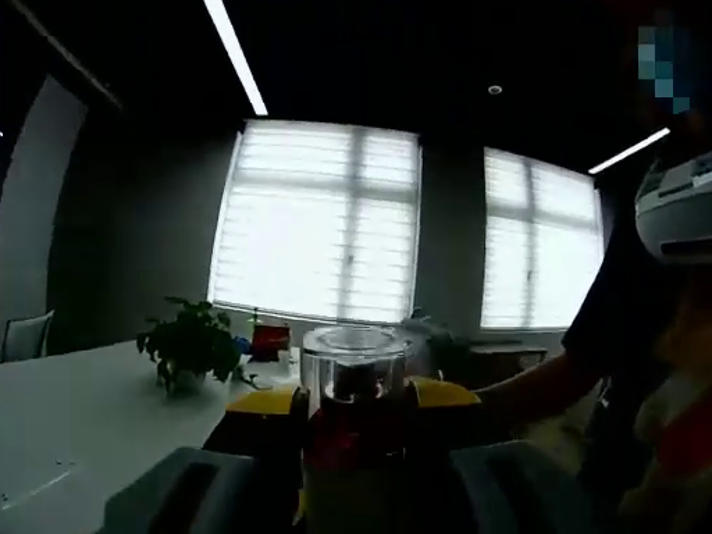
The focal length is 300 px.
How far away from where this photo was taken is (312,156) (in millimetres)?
2588

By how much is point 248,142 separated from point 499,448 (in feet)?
9.877

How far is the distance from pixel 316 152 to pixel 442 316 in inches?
74.08

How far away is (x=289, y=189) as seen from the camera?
255.8cm

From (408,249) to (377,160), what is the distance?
0.875m

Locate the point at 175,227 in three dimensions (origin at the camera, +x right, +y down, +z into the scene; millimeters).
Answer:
(-1683, -348, 2368)

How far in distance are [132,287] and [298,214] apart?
5.975ft

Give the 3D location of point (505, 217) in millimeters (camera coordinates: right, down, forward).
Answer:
(1484, -464, 2618)

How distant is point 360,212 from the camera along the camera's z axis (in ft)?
8.446

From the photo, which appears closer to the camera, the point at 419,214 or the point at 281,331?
the point at 281,331

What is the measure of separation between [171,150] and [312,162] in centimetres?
150.5

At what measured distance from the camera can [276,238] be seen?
2.517 m

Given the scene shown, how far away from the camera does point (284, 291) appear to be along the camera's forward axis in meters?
2.493

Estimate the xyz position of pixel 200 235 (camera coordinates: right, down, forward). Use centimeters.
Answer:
(-140.2, -26.7, 239.4)

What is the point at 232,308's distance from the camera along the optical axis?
7.949 feet

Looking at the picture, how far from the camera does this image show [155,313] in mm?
2285

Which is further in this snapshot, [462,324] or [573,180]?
[573,180]

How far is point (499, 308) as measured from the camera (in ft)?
8.397

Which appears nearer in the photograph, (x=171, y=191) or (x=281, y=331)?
(x=281, y=331)

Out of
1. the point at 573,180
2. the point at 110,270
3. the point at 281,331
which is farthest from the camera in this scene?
the point at 573,180

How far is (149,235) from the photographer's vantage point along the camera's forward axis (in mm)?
2327

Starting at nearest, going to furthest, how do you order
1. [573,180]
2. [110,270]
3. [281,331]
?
[281,331] < [110,270] < [573,180]

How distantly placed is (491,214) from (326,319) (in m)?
1.832
